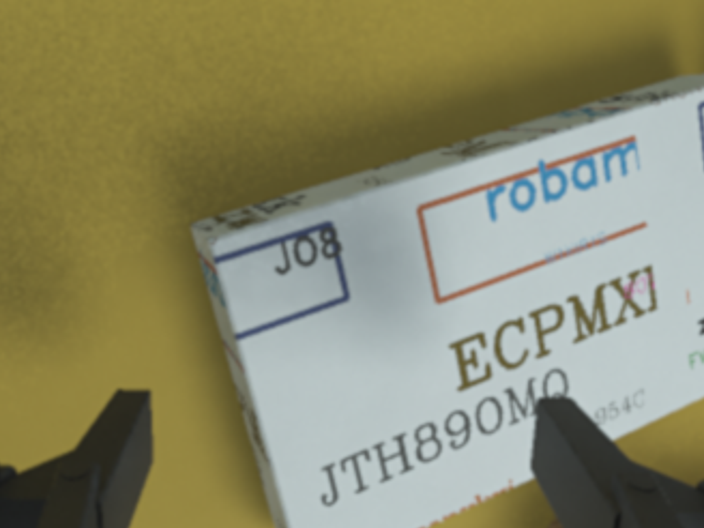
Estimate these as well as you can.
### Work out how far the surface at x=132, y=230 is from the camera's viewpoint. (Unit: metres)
Approx. 0.165 m

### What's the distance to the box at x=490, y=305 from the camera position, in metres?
Approx. 0.182 m

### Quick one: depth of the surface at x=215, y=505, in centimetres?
Approx. 18.9 cm

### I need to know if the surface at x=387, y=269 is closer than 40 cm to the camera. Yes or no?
Yes

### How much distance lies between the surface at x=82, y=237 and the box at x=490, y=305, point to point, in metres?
Approx. 0.107 m

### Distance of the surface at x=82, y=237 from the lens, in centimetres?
Approx. 16.0 cm

